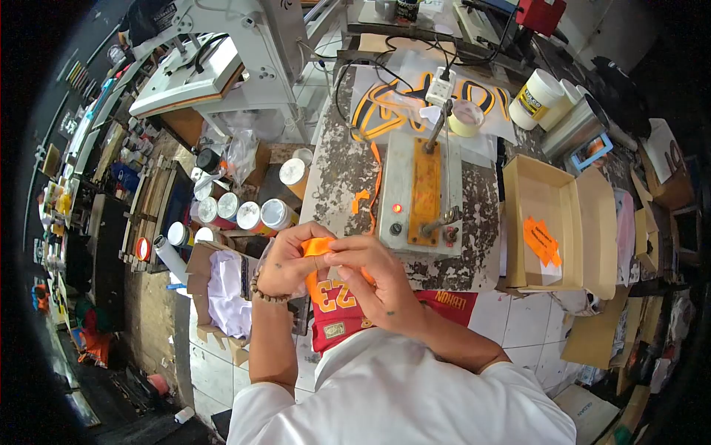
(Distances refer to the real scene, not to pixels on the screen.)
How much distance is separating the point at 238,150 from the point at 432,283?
2.702 ft

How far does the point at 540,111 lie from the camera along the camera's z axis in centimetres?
39.1

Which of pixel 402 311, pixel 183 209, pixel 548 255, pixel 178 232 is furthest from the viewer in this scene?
pixel 183 209

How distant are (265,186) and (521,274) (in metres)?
0.95

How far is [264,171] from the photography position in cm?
90.0

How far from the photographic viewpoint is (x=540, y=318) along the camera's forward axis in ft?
3.50

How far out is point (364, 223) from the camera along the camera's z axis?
1.392 feet

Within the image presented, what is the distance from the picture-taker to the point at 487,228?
1.385 ft

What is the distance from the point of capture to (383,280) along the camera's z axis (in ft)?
0.80

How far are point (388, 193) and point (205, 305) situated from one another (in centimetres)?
73.3

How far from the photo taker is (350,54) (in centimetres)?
54.8

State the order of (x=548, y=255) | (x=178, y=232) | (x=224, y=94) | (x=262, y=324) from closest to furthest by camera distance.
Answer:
(x=262, y=324), (x=548, y=255), (x=224, y=94), (x=178, y=232)

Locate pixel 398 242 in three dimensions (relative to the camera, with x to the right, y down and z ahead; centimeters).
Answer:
(3.8, 2.4, 28.7)

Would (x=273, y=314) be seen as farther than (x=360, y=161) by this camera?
No

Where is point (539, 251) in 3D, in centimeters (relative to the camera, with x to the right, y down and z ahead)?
(38.6, 6.4, 40.5)

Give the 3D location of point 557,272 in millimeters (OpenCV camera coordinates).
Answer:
(456, 118, 397)

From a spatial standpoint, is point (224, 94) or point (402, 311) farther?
point (224, 94)

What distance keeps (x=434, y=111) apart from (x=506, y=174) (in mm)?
218

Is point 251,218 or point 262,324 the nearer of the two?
point 262,324

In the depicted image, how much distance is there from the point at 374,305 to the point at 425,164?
0.667 ft

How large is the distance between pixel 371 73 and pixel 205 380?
181.7 centimetres

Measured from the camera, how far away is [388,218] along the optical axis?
0.973 ft

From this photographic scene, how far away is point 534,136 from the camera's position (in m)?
0.48
